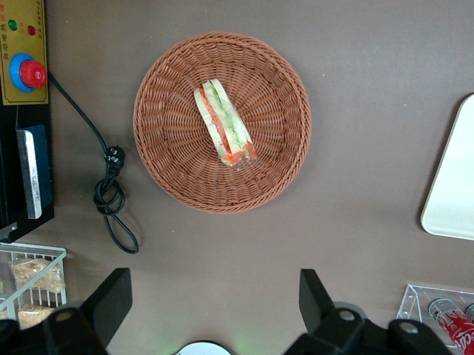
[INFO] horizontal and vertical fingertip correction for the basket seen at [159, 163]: 127 mm left, then 25 mm up.
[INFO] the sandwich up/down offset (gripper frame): 92 mm up.
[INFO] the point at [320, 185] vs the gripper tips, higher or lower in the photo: Higher.
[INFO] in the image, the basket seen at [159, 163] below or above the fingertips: Above.
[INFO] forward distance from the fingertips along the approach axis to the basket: 358 mm.
